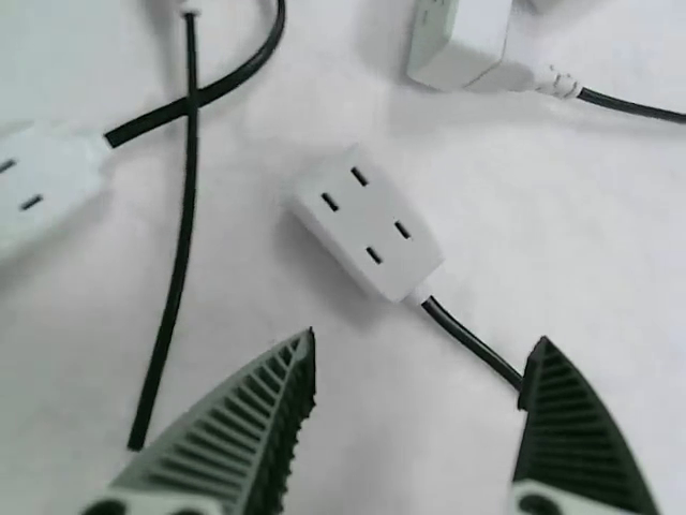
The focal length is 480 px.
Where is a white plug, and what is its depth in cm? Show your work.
Location: (346, 201)
Endpoints: (316, 168), (420, 284)
Span in pixels = √((420 - 316)² + (284 - 168)²) = 156 px
Physical span ≈ 5.4 cm
Distance = focal length × physical span / span in pixels = 480 × 5.4 / 156 = 16.6 cm
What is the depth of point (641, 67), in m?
0.21
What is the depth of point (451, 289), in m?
0.19
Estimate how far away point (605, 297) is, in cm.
20.5
